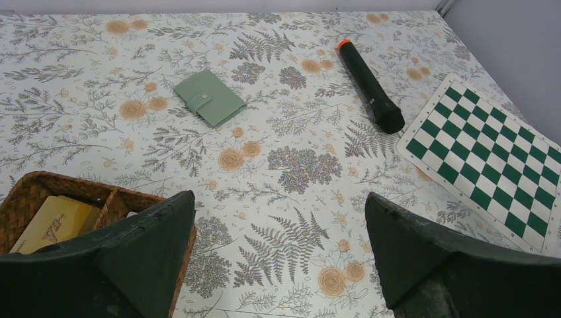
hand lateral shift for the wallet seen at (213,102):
left by 4.6 inches
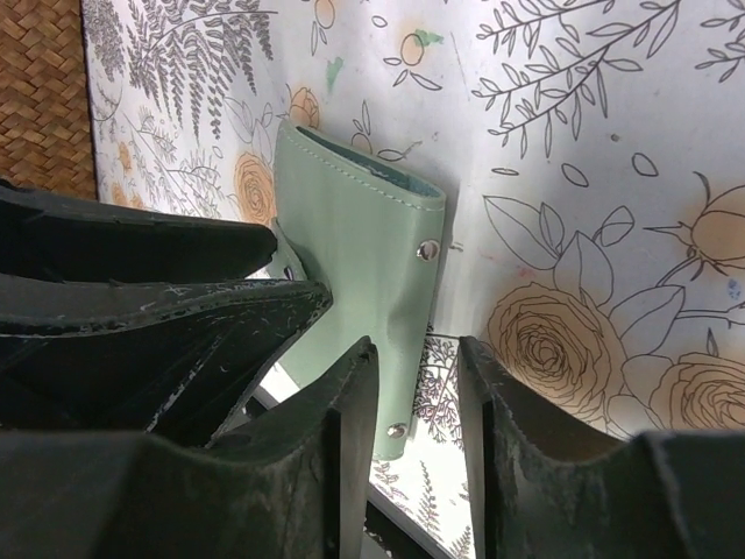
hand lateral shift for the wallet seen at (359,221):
left by 0.7 inches
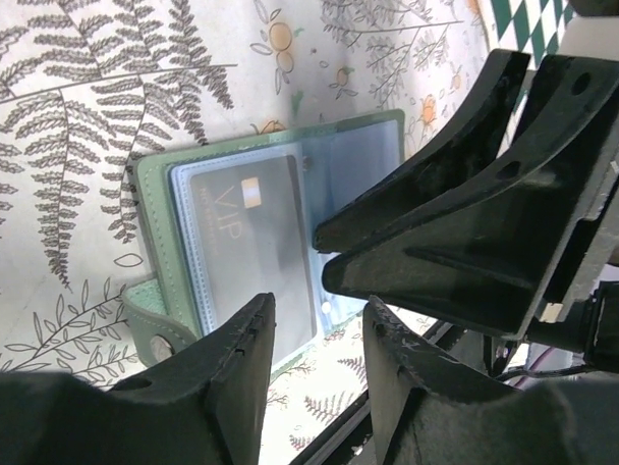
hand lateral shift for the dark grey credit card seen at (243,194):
left by 1.1 inches
